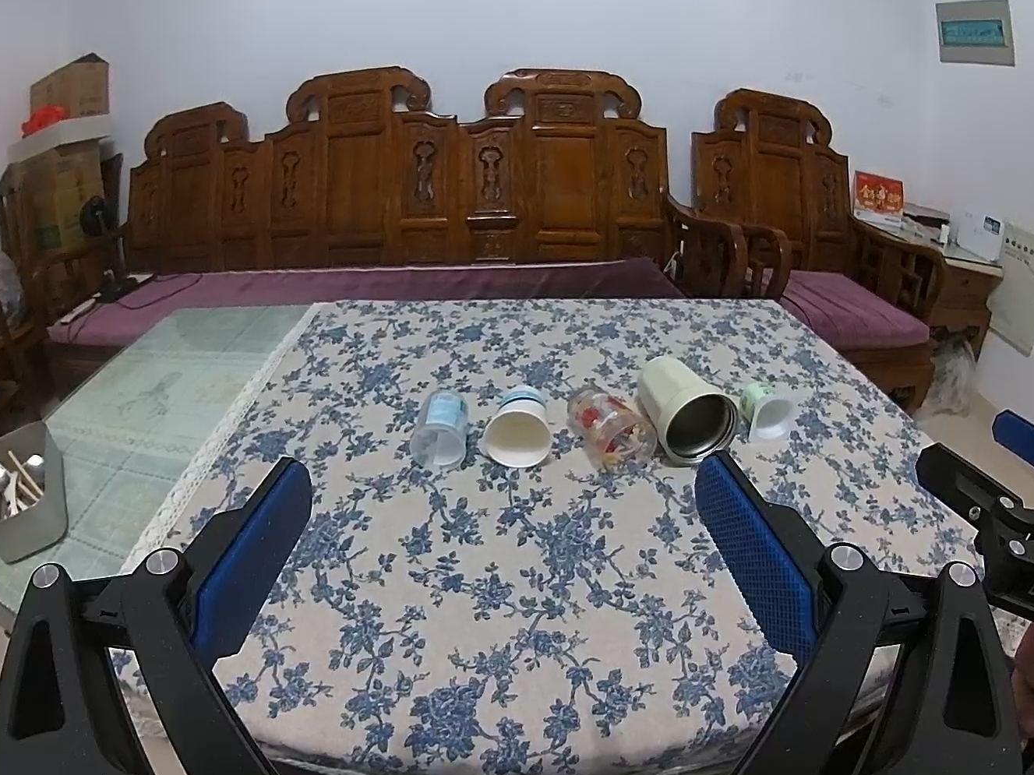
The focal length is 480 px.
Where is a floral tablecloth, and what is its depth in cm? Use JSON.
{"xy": [506, 590], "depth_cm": 35.3}
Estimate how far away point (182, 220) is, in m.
1.531
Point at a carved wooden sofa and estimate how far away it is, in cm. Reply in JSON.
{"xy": [475, 216], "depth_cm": 153.9}
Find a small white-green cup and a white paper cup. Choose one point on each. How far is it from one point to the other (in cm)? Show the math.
Small white-green cup: at (765, 412), depth ≈ 51.1 cm
White paper cup: at (518, 435), depth ≈ 49.2 cm
Difference across the image ≈ 30.0 cm
Depth difference = 51.1 - 49.2 = 1.9 cm
Straight-line distance = sqrt(difference across the image^2 + depth difference^2) = sqrt(30.0^2 + 1.9^2) = 30.1 cm
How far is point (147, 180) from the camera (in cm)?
149.3
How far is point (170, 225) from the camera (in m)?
1.532
